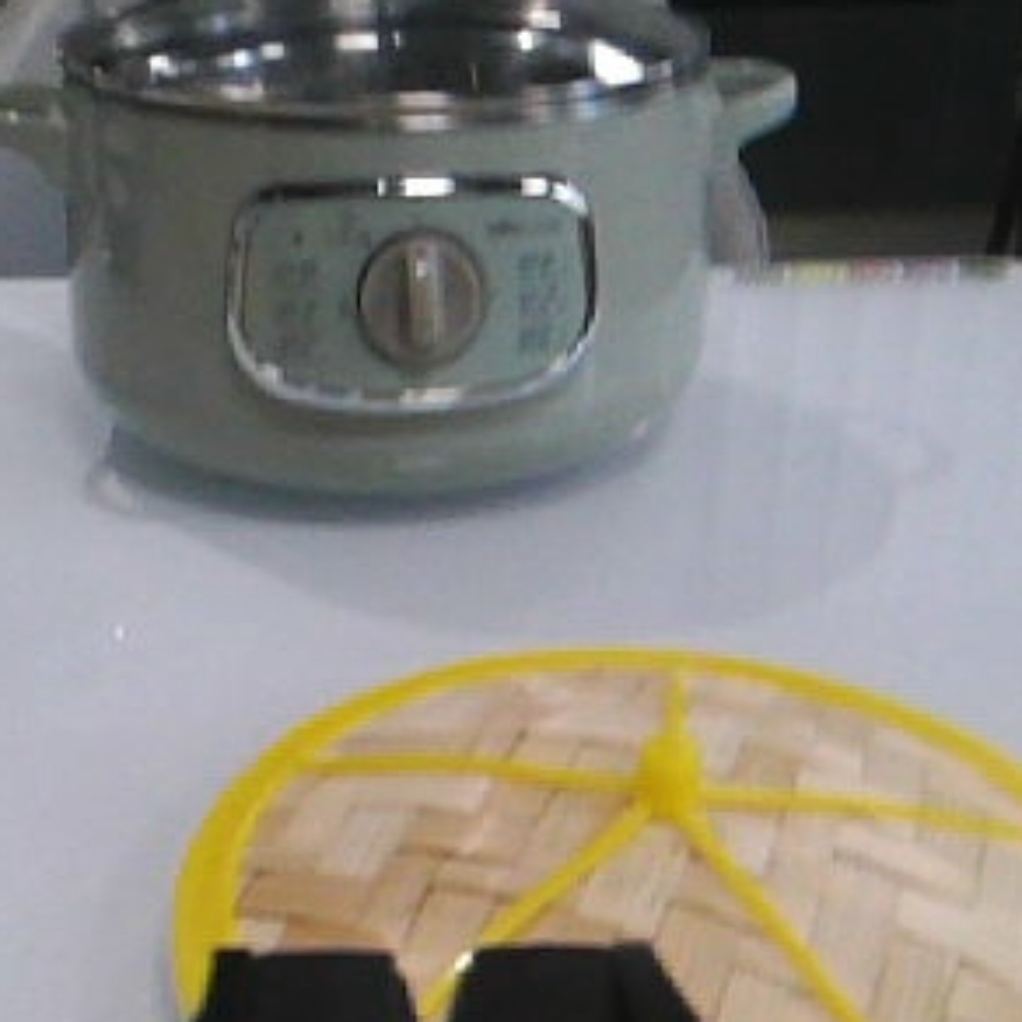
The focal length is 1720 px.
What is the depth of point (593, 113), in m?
0.56
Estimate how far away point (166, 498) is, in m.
0.63
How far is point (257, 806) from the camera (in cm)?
41.6
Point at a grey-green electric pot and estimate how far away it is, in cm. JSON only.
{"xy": [383, 180], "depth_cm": 54.1}
